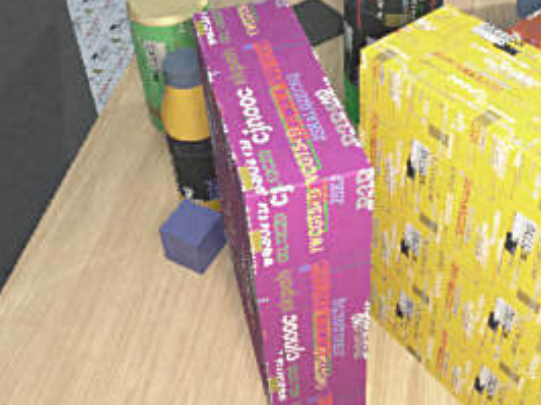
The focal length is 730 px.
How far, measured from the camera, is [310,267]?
340mm

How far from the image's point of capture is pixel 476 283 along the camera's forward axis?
37.3cm

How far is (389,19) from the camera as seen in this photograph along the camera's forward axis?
52.9 cm

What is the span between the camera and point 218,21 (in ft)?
1.265

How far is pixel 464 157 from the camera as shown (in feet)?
1.077

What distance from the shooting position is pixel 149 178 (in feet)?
1.952

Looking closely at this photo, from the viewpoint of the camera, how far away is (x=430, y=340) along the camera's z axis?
0.444m
